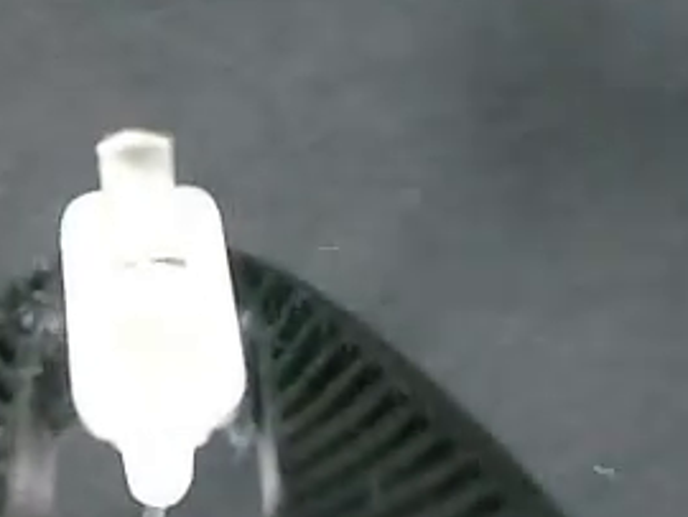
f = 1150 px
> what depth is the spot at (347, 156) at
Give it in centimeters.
I'd estimate 20.3 centimeters.
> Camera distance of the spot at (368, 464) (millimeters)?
Its depth is about 101 millimeters.
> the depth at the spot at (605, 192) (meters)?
The camera is 0.210 meters from the spot at (605, 192).
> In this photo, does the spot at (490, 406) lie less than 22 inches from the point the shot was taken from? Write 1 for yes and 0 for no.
1
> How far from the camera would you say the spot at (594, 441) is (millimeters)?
It's 235 millimeters away.
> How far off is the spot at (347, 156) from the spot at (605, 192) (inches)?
1.8 inches or so.
